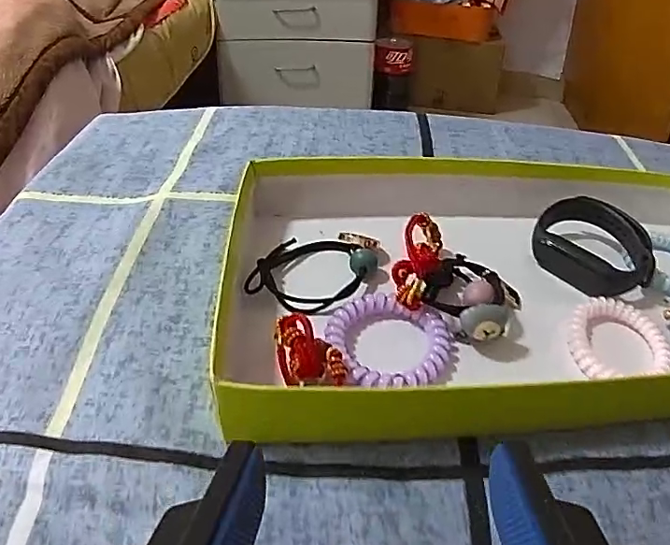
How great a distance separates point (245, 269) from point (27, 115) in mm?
524

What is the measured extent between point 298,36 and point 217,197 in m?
1.10

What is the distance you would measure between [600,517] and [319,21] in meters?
1.30

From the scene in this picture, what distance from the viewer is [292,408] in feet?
0.60

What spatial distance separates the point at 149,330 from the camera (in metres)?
0.24

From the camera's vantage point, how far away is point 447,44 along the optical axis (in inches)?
59.24

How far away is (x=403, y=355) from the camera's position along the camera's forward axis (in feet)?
0.76

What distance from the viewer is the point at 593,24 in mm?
1409

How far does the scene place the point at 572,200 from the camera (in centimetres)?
29.0

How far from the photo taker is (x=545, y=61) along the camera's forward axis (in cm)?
171.3

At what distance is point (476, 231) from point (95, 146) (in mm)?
262

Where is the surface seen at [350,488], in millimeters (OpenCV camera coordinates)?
(5, 73, 185)

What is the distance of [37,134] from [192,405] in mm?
561

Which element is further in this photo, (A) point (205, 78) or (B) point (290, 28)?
(A) point (205, 78)

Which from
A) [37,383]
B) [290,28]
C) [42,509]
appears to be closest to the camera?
[42,509]

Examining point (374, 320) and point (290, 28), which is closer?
point (374, 320)

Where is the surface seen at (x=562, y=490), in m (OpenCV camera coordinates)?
(0.080, 0.077, 0.183)

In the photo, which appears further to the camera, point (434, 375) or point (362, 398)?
point (434, 375)

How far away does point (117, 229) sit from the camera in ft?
0.98

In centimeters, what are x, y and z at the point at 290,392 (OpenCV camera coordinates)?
(-1.4, 3.8, 17.9)

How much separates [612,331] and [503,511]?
0.17 metres

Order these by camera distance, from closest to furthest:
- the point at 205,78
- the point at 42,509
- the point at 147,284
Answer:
the point at 42,509 → the point at 147,284 → the point at 205,78

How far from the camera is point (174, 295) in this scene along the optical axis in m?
0.26
